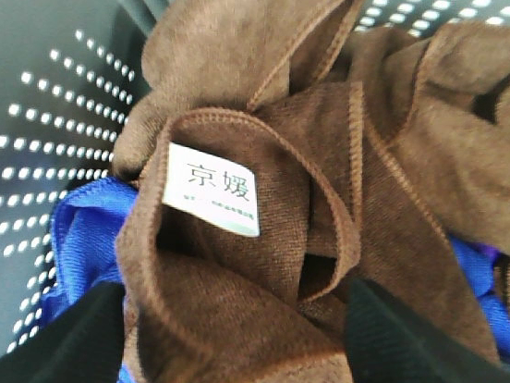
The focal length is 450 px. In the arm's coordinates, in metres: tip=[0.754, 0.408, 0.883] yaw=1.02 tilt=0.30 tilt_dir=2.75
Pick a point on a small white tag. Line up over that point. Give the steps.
Small white tag: at (209, 186)
Spot straight below the gripper: (234, 289)
Error right in the picture ≈ -0.009 m
Error up in the picture ≈ 0.032 m
Picture right, in the arm's axes = (cos(yaw), sin(yaw)) = (cos(1.02), sin(1.02)) = (0.523, 0.852)
Picture up, in the arm's axes = (-sin(yaw), cos(yaw)) = (-0.852, 0.523)
Move = error right · picture right + error up · picture up = -0.009 · (0.523, 0.852) + 0.032 · (-0.852, 0.523) = (-0.032, 0.009) m
Target = tip + move = (0.754, 0.408) + (-0.032, 0.009) = (0.722, 0.417) m
Distance to move = √((-0.032)² + 0.009²) = 0.033 m
Lined up before moving (within 0.02 m)? 0.033 ≥ 0.02, so no
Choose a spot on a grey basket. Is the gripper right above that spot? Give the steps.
Grey basket: at (41, 77)
Spot straight below the gripper: (234, 289)
Error right in the picture ≈ -0.063 m
Error up in the picture ≈ 0.066 m
Picture right, in the arm's axes = (cos(yaw), sin(yaw)) = (cos(1.02), sin(1.02)) = (0.523, 0.852)
Picture up, in the arm's axes = (-sin(yaw), cos(yaw)) = (-0.852, 0.523)
Move = error right · picture right + error up · picture up = -0.063 · (0.523, 0.852) + 0.066 · (-0.852, 0.523) = (-0.089, -0.019) m
Target = tip + move = (0.754, 0.408) + (-0.089, -0.019) = (0.665, 0.389) m
Distance to move = √((-0.089)² + (-0.019)²) = 0.091 m
Lined up (within 0.02 m)? 0.091 ≥ 0.02, so no
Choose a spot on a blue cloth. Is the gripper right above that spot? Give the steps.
Blue cloth: at (88, 220)
Spot straight below the gripper: (234, 289)
Error right in the picture ≈ -0.065 m
Error up in the picture ≈ 0.014 m
Picture right, in the arm's axes = (cos(yaw), sin(yaw)) = (cos(1.02), sin(1.02)) = (0.523, 0.852)
Picture up, in the arm's axes = (-sin(yaw), cos(yaw)) = (-0.852, 0.523)
Move = error right · picture right + error up · picture up = -0.065 · (0.523, 0.852) + 0.014 · (-0.852, 0.523) = (-0.046, -0.048) m
Target = tip + move = (0.754, 0.408) + (-0.046, -0.048) = (0.708, 0.360) m
Distance to move = √((-0.046)² + (-0.048)²) = 0.066 m
Lined up (within 0.02 m)? 0.066 ≥ 0.02, so no
